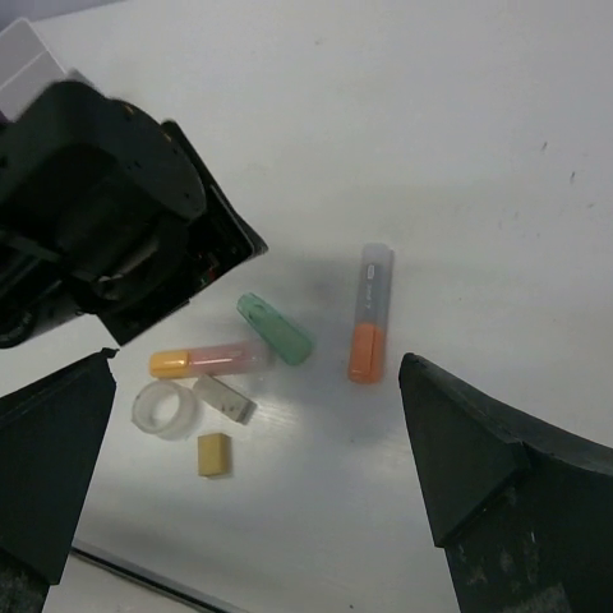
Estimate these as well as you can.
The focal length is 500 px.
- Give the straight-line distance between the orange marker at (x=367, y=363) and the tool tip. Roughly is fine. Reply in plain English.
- 24 centimetres away.
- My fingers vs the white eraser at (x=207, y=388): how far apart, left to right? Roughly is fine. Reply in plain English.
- Probably 5 centimetres to the left.
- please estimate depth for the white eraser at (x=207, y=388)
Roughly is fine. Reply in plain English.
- It's roughly 43 centimetres from the lens.
